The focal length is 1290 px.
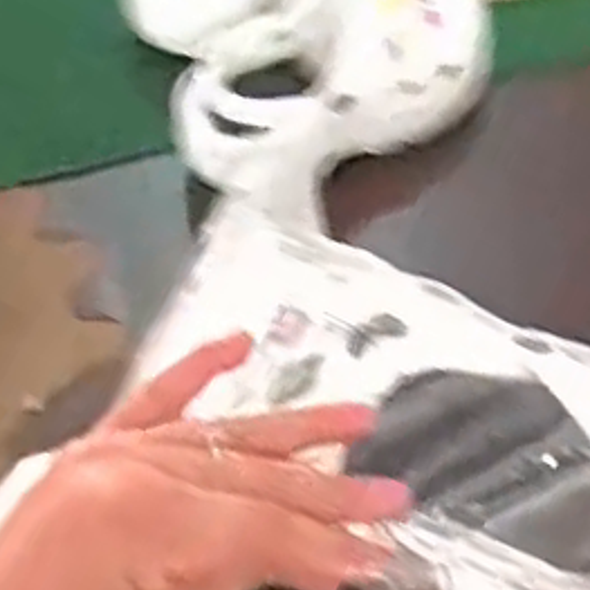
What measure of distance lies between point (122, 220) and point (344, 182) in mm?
164

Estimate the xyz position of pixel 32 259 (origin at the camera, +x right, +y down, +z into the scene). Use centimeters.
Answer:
(-18.2, -2.6, 93.3)

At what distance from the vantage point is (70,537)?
0.362m

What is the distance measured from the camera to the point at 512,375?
47.8 centimetres

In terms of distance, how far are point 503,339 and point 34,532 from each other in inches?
7.92

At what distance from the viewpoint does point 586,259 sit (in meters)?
0.852

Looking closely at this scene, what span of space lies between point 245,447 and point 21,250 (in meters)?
0.572

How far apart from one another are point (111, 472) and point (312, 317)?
0.166 metres

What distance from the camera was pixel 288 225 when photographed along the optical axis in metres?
0.578

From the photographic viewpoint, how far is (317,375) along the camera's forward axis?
0.496 metres

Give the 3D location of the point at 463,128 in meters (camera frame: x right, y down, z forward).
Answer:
(0.126, -0.124, 0.956)

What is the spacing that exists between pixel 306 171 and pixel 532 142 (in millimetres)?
176

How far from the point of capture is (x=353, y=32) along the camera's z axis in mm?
917

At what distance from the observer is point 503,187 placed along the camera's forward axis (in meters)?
0.905

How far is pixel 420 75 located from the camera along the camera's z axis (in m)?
0.922

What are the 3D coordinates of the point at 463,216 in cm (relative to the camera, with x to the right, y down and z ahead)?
(11.5, -5.4, 87.9)

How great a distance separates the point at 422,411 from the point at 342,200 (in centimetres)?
48.1

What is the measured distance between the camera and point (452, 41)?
93.2 centimetres
